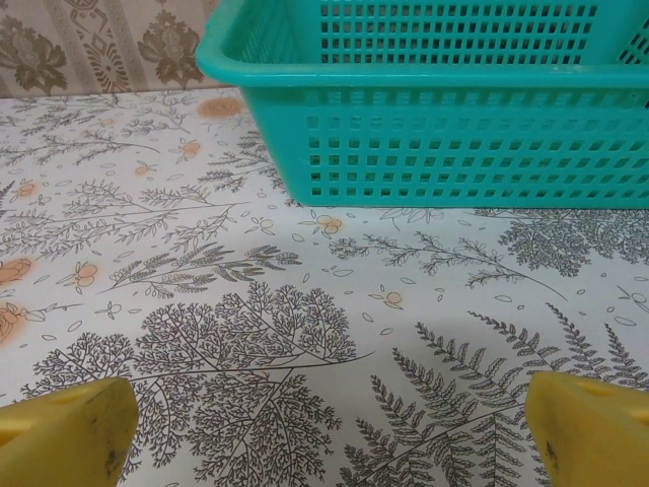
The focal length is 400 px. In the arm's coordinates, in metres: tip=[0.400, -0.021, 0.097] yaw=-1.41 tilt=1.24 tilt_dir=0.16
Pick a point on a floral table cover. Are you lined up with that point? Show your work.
Floral table cover: pixel (298, 345)
Where the gripper would land, going straight down: below the image
Gap right in the image ≈ -0.015 m
Gap up in the image ≈ 0.061 m
Image right, in the arm's axes = (cos(yaw), sin(yaw)) = (cos(-1.41), sin(-1.41)) = (0.160, -0.987)
Image up, in the arm's axes = (-sin(yaw), cos(yaw)) = (0.987, 0.160)
Move = gap right × image right + gap up × image up = -0.015 × (0.160, -0.987) + 0.061 × (0.987, 0.160) = (0.058, 0.025) m
Target = tip + move = (0.400, -0.021) + (0.058, 0.025) = (0.458, 0.004) m
Distance to move = √(0.058² + 0.025²) = 0.063 m
Lined up (within 0.02 m)? 0.063 ≥ 0.02, so no
